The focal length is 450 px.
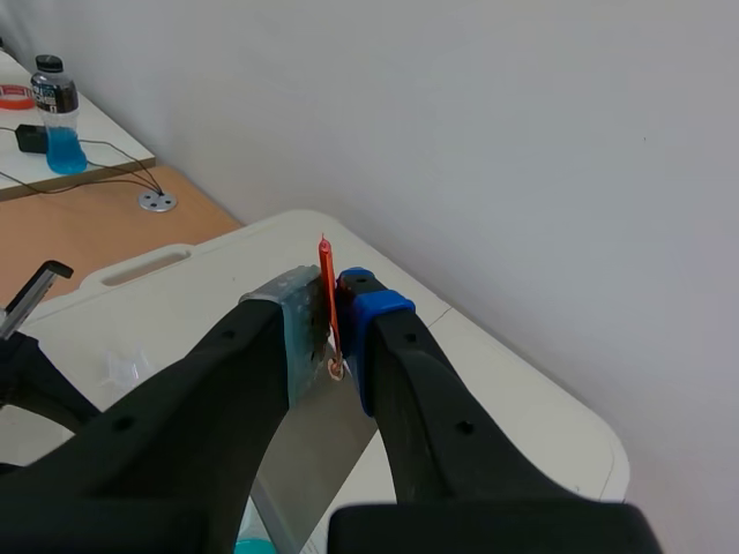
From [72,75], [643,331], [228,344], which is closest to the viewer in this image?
[228,344]

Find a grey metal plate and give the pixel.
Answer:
(303, 463)

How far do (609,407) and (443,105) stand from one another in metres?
0.47

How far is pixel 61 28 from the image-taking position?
3.619 feet

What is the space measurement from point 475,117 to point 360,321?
0.53m

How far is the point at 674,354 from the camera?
541 mm

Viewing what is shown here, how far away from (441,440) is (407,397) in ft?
0.05

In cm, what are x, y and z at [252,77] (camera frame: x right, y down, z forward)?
(-21.4, -34.1, 77.9)

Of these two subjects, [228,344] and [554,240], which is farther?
[554,240]

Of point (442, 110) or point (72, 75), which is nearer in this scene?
point (442, 110)

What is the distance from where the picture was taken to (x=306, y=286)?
116 millimetres

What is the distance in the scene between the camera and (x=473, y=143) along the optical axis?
588 mm

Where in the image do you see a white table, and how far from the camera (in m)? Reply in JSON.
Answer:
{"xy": [485, 382], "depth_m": 0.547}

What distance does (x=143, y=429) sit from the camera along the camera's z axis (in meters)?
0.06

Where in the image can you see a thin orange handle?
(329, 283)

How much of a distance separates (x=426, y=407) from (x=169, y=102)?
1071 mm

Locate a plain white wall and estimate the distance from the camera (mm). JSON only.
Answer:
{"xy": [462, 139], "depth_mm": 594}

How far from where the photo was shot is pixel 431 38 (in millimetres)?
562

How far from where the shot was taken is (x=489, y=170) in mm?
591

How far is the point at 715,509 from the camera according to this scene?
0.58 m

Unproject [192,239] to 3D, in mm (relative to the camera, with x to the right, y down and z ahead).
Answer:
(-367, -70, 900)
